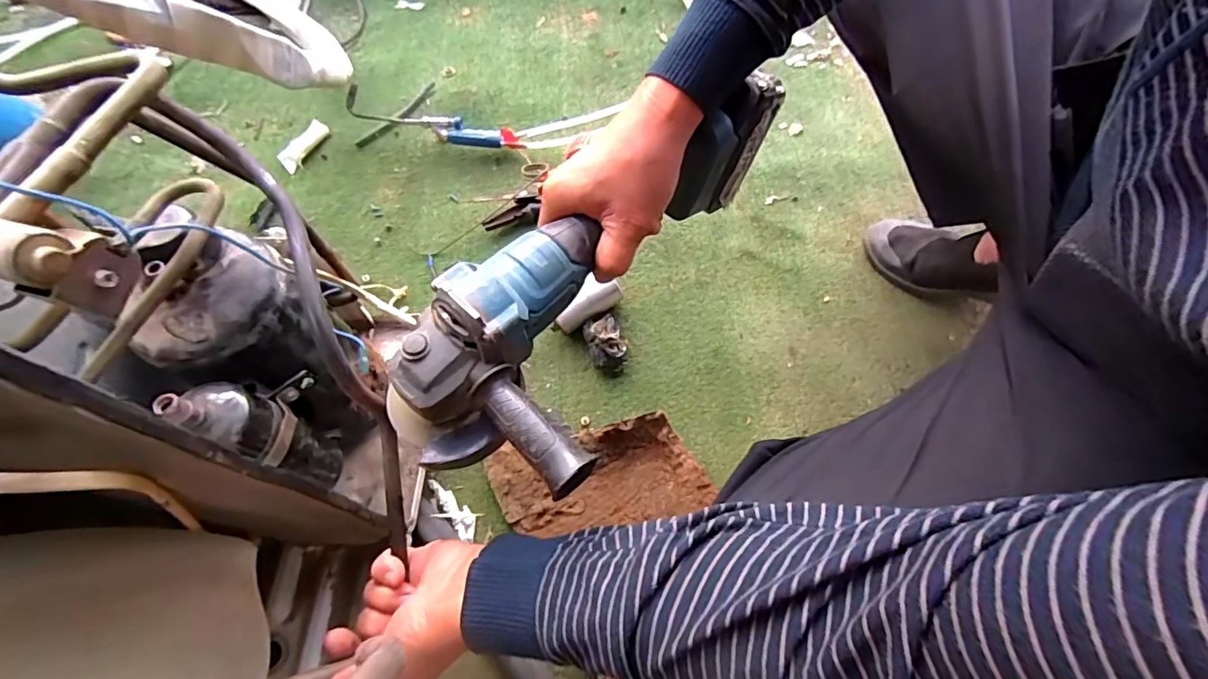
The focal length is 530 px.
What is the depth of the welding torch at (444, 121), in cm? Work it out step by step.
Edge pixels: (347, 93), (523, 147)
Actual size ≈ 28.6 cm
Apparent size = √((523 − 347)² + (147 − 93)²) = 184 px
Distance = focal length × actual size / apparent size = 530 × 28.6 / 184 = 82.4 cm
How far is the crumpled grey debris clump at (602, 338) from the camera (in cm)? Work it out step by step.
Edge pixels: (595, 319), (616, 371)
Actual size ≈ 7.0 cm
Apparent size = √((616 − 595)² + (371 − 319)²) = 56 px
Distance = focal length × actual size / apparent size = 530 × 7.0 / 56 = 66.2 cm
